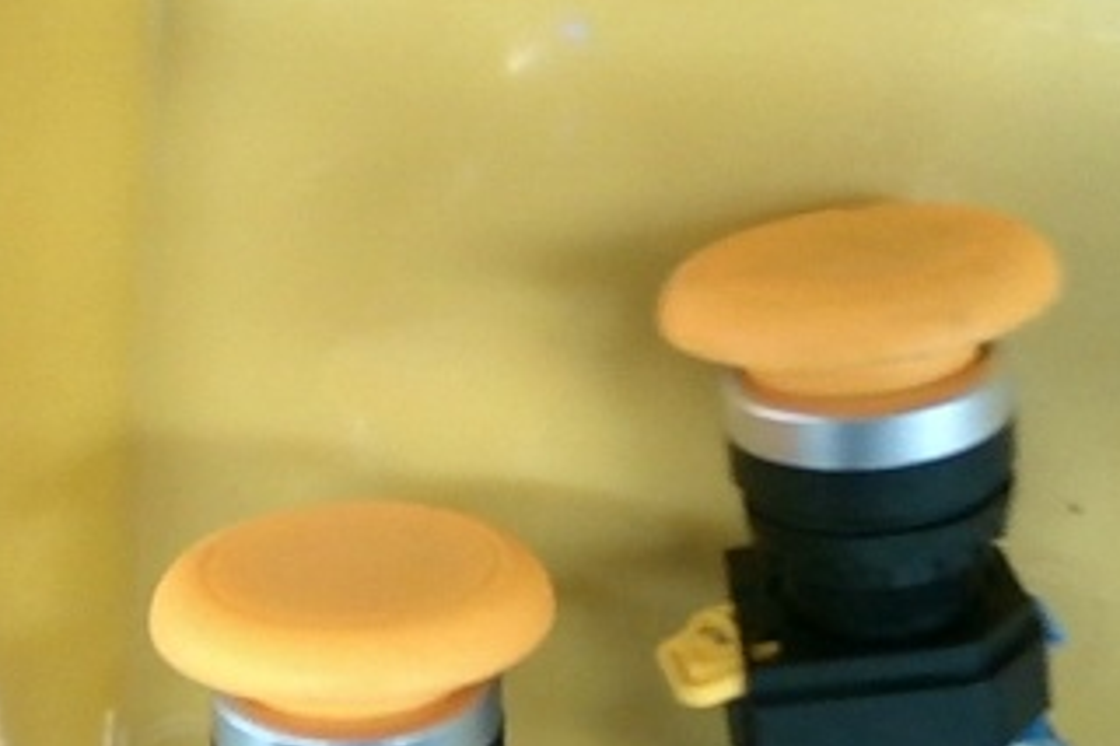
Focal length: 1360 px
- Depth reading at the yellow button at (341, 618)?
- About 6 inches.
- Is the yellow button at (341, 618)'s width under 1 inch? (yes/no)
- No.
